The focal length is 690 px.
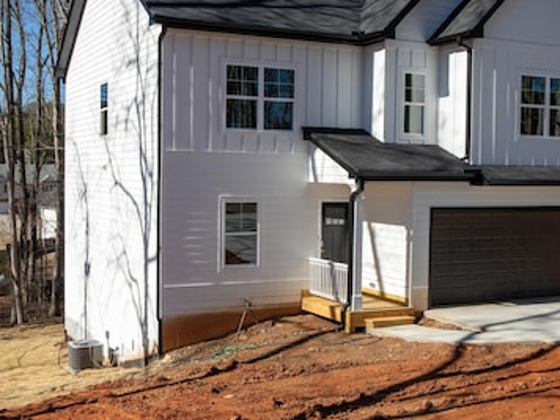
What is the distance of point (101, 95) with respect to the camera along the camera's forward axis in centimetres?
1655

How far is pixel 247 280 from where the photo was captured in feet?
46.3

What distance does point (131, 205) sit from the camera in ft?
47.6

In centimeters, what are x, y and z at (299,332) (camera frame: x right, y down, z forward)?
(37, 233, 1323)

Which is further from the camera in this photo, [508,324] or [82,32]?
[82,32]

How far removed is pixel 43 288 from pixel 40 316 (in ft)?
9.40

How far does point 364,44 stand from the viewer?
49.1ft

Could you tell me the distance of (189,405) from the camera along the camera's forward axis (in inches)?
363

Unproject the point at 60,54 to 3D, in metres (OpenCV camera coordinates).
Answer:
(-6.36, -4.52, 19.79)

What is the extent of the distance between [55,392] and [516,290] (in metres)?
9.99

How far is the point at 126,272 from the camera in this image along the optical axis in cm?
1480

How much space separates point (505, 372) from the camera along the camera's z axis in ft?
32.3

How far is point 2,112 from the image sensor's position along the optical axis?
27.7 metres

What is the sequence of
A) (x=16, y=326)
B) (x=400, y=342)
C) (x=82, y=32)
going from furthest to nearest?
(x=16, y=326)
(x=82, y=32)
(x=400, y=342)

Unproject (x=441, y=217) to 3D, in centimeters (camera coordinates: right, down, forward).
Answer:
(334, 16, 1454)

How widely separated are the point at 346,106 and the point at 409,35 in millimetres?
1968

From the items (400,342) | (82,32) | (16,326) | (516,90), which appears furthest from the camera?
(16,326)

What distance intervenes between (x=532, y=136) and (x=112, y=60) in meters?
9.54

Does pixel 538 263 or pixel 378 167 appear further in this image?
pixel 538 263

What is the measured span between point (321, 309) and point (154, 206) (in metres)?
3.86

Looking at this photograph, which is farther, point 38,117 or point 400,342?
point 38,117

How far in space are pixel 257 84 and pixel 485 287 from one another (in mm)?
6590

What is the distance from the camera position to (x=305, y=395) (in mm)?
9201
